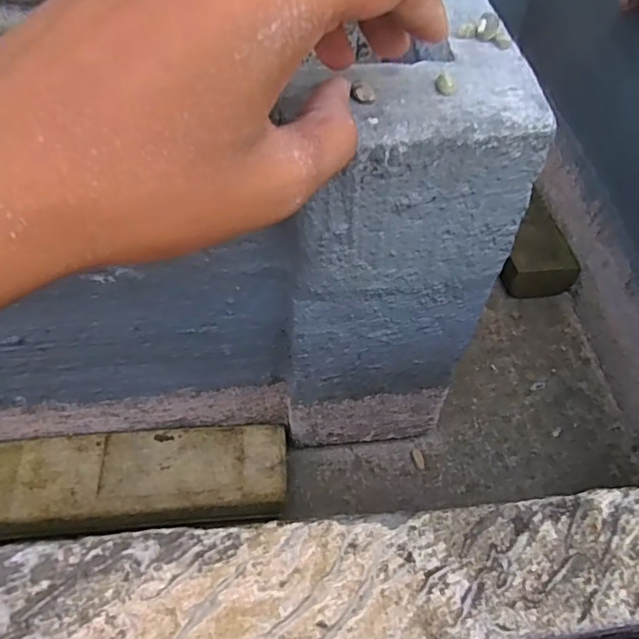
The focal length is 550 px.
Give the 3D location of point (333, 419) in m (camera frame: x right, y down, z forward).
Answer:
(0.009, 0.066, 0.354)

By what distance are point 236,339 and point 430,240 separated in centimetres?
12.2

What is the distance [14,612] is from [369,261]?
18.0 centimetres

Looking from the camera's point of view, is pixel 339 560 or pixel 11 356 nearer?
pixel 339 560

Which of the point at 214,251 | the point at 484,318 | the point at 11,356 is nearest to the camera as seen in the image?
the point at 214,251

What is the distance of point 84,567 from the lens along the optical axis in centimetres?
13.3

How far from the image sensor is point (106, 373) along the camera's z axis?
1.038 ft

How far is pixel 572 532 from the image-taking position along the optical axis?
0.14 metres

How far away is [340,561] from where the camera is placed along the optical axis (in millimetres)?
136

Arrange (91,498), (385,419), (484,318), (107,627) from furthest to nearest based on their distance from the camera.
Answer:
(484,318), (385,419), (91,498), (107,627)

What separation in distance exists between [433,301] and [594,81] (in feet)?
1.06

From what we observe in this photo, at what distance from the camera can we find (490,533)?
14.3 centimetres

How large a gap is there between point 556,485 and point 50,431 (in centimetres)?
34.7

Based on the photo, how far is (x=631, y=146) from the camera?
429mm

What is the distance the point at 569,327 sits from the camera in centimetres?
47.6

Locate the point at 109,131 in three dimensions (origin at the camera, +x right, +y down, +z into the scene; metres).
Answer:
(-0.045, -0.039, 0.123)

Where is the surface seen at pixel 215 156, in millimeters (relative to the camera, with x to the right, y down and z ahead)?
(-24, -37, 133)

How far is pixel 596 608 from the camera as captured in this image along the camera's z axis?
130 mm

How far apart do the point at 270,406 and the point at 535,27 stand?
45.3 centimetres

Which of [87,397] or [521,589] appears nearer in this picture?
[521,589]

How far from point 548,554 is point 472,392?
29.8 centimetres

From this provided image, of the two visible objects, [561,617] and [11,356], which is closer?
[561,617]

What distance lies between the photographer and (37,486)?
329 mm
